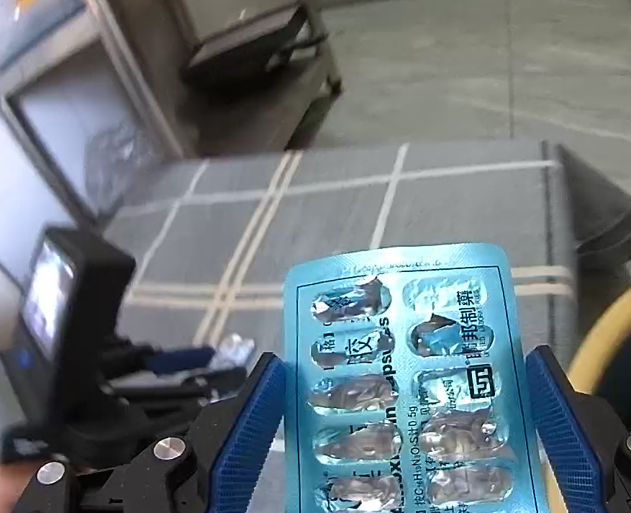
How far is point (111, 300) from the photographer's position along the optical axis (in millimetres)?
192

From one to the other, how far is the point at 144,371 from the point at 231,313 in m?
0.09

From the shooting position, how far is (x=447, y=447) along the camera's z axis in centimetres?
9.8

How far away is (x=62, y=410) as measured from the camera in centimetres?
17.3

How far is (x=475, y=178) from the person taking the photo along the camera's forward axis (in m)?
0.35

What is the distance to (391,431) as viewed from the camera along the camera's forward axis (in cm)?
10.3

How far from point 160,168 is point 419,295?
52.6 cm

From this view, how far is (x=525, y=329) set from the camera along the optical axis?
0.25 metres

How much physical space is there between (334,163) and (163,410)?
0.30 meters

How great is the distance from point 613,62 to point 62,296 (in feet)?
3.61

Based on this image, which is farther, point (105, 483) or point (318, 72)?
point (318, 72)

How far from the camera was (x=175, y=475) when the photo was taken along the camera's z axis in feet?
0.24

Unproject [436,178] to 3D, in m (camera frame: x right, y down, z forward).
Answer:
(0.104, -0.068, 0.371)

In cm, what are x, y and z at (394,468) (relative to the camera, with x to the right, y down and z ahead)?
(1.7, 5.2, 9.9)

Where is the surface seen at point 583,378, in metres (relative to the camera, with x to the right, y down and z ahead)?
(0.130, 0.063, 0.185)

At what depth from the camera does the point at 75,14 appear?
419 mm

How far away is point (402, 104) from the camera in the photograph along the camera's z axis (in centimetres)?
90.7

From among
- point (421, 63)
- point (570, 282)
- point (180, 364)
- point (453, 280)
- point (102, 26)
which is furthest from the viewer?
point (421, 63)

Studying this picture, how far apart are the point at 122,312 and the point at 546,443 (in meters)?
0.40

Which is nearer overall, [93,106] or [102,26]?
[102,26]

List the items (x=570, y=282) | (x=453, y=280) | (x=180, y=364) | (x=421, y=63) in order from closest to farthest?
(x=453, y=280)
(x=570, y=282)
(x=180, y=364)
(x=421, y=63)

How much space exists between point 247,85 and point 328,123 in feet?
0.67

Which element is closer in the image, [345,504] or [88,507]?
[88,507]
